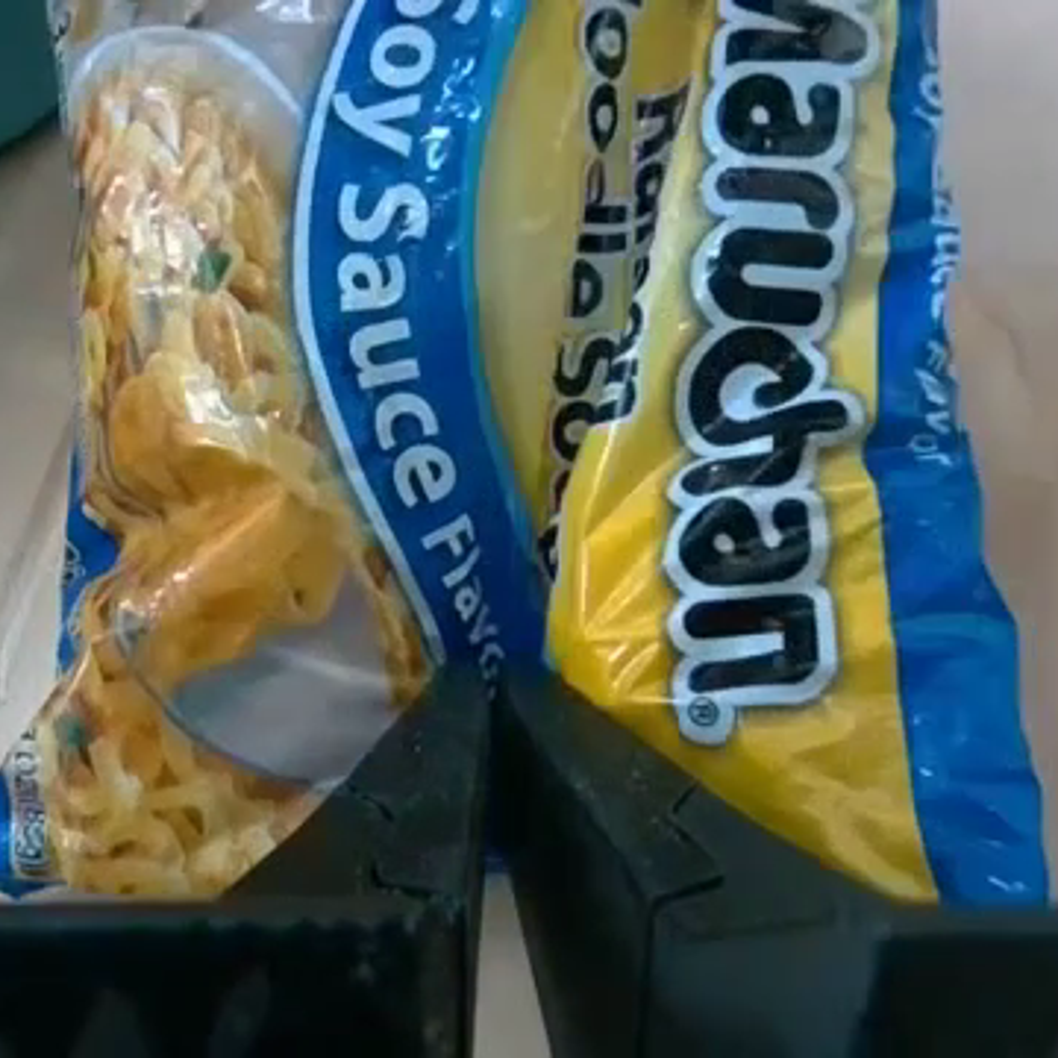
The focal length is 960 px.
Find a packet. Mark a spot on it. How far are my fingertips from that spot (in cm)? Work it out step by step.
Where the fingertips would meet: pixel (493, 704), depth ≈ 11.0 cm
Packet: pixel (518, 251), depth ≈ 9.3 cm
Forward = object depth − fingertip depth = 9.3 − 11.0 = -1.7 cm
Right of the fingertips ≈ 0.1 cm
Down from the fingertips ≈ -4.7 cm
Straight-line distance = √(forward² + right² + down²) = √((-1.7)² + 0.1² + (-4.7)²) = 5.0 cm
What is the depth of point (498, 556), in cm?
9.6
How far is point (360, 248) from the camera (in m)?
0.09
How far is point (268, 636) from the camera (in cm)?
9.5
